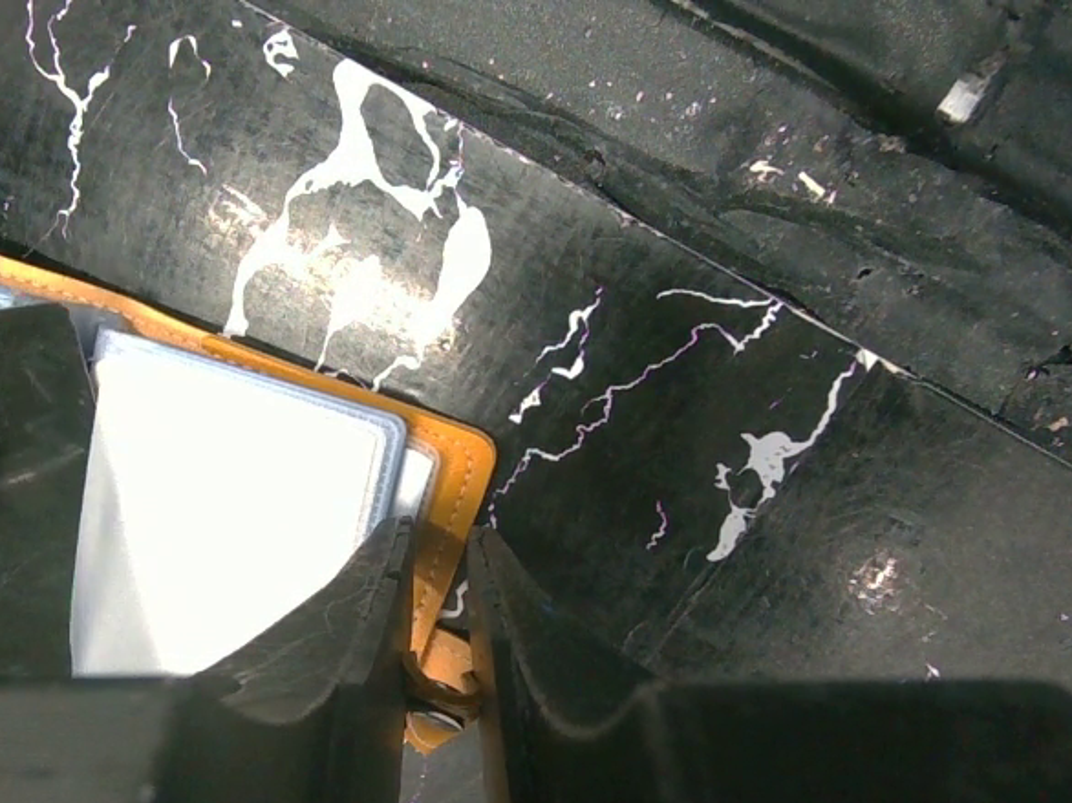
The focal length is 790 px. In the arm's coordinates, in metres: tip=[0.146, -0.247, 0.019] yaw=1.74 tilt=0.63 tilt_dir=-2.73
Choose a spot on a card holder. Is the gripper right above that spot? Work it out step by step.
Card holder: pixel (458, 480)
Going straight down, the gripper lands at: (438, 539)
Error right in the image: about 0.004 m
Error up in the image: about 0.011 m
Image right, in the arm's axes = (cos(yaw), sin(yaw)) = (cos(1.74), sin(1.74)) = (-0.168, 0.986)
Image up, in the arm's axes = (-sin(yaw), cos(yaw)) = (-0.986, -0.168)
Move = error right * image right + error up * image up = 0.004 * (-0.168, 0.986) + 0.011 * (-0.986, -0.168) = (-0.012, 0.002) m
Target = tip + move = (0.146, -0.247) + (-0.012, 0.002) = (0.134, -0.245) m
Distance to move = sqrt((-0.012)^2 + 0.002^2) = 0.012 m
Lined up (within 0.02 m)? 0.012 < 0.02, so yes
